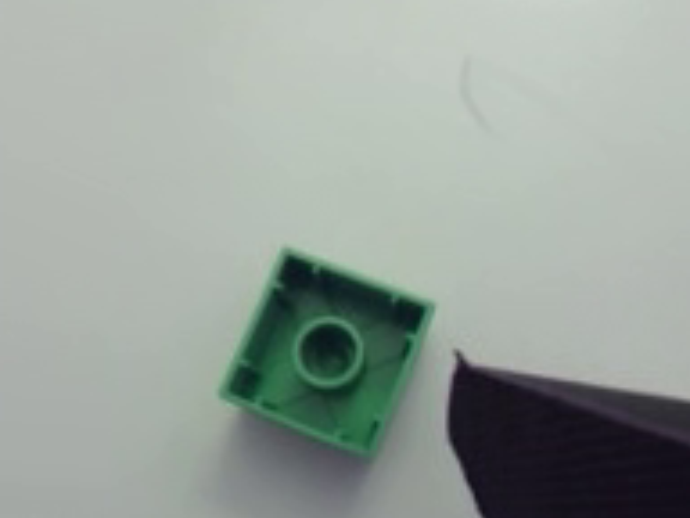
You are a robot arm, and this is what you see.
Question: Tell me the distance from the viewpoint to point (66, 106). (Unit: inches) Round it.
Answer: 8 in.

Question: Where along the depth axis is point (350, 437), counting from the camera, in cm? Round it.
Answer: 16 cm.

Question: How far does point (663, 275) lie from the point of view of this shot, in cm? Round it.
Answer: 17 cm.

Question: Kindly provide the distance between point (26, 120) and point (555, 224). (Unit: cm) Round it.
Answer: 13 cm.

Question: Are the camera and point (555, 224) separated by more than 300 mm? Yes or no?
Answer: No.

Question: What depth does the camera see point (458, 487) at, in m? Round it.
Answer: 0.17 m.

